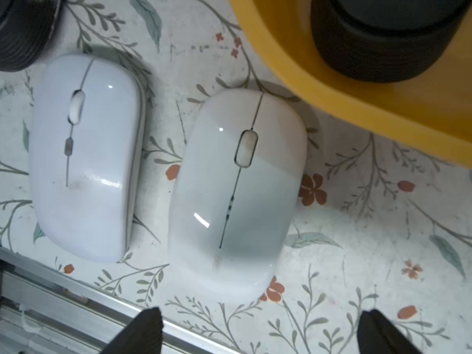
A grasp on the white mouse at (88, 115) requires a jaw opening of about 5.7 centimetres.
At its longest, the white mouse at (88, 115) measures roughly 10.6 centimetres.
